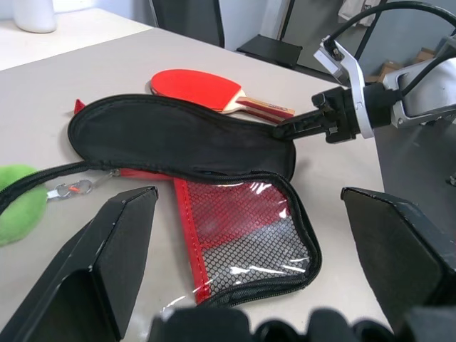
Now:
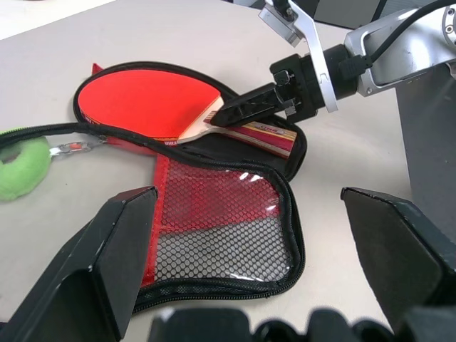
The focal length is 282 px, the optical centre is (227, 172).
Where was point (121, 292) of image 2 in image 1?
on the gripper
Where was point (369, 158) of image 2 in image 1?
hidden
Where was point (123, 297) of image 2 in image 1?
on the gripper
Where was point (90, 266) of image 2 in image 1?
on the gripper
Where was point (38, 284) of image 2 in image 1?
on the gripper
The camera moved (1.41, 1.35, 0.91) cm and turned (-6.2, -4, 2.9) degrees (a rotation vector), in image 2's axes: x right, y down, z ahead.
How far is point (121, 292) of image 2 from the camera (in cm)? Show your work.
Same point in image 1: it moves with the camera, so can't triangulate
Estimated depth ~ 6.9 cm
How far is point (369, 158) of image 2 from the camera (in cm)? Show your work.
Same point in image 1: hidden, so can't triangulate
Estimated depth ~ 31.9 cm
